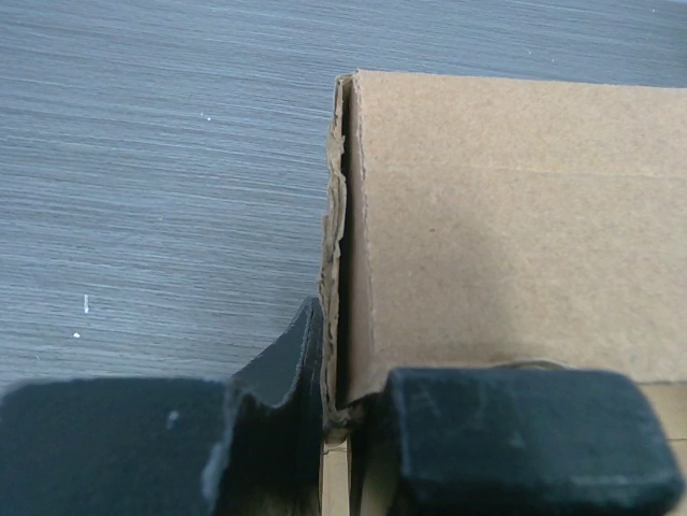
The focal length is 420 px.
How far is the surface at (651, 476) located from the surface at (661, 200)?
3.1 inches
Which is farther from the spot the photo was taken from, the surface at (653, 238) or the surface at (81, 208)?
the surface at (81, 208)
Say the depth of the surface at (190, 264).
9.7 inches
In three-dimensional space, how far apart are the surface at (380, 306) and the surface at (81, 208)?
9.8 inches
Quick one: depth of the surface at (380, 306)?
2.8 inches
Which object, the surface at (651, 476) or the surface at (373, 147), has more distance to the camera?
the surface at (373, 147)
